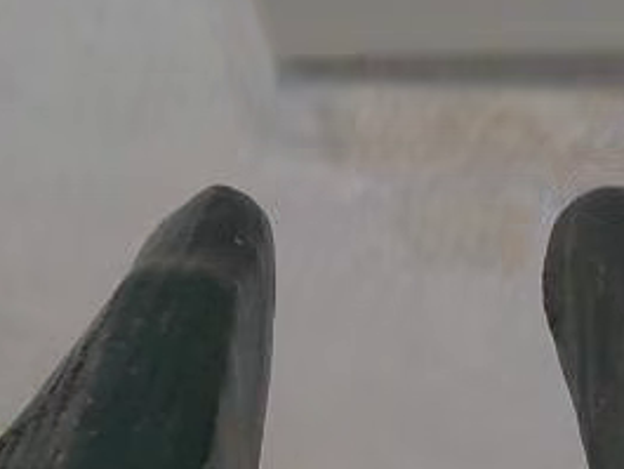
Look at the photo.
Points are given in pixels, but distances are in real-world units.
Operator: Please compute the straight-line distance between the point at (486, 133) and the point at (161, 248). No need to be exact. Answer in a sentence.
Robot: I'd say 4 inches.
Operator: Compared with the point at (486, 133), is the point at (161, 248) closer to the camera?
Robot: Yes.
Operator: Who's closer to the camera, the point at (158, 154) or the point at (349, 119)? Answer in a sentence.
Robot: Pretty sure it's the point at (349, 119).
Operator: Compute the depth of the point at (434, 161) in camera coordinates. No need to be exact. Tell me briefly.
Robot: 8 inches or so.
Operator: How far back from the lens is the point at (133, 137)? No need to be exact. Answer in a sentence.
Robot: The point at (133, 137) sits about 10 inches away.
